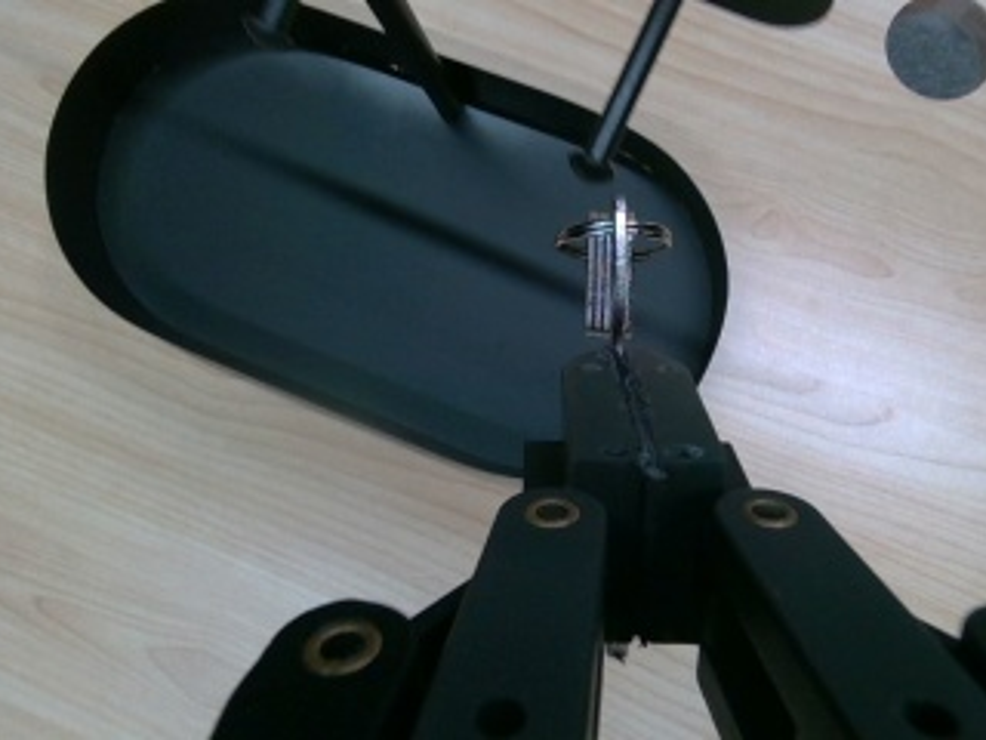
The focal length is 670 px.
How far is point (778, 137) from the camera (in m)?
0.296
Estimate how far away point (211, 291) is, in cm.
30.4
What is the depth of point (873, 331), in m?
0.289
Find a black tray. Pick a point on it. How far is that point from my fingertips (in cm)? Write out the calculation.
Where the fingertips would meet: pixel (618, 408), depth ~ 11.2 cm
Black tray: pixel (309, 229), depth ~ 30.2 cm
Forward = object depth - fingertip depth = 30.2 - 11.2 = 19.0 cm
Right of the fingertips ~ -12.5 cm
Down from the fingertips ~ -7.0 cm
Distance = sqrt(forward**2 + right**2 + down**2) = sqrt(19.0**2 + (-12.5)**2 + (-7.0)**2) = 23.8 cm
